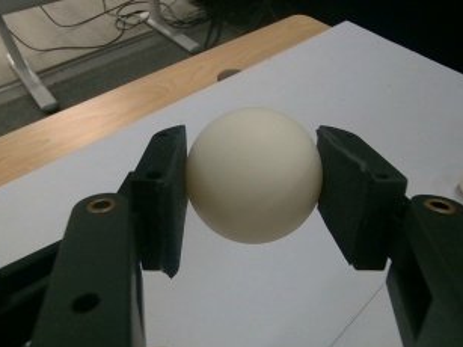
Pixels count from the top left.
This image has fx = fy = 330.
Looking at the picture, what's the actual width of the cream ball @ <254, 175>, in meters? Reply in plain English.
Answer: Measured across, the cream ball @ <254, 175> comes to 0.043 meters.
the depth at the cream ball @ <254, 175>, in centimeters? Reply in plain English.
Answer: The cream ball @ <254, 175> appears at a camera distance of 9.6 centimeters.
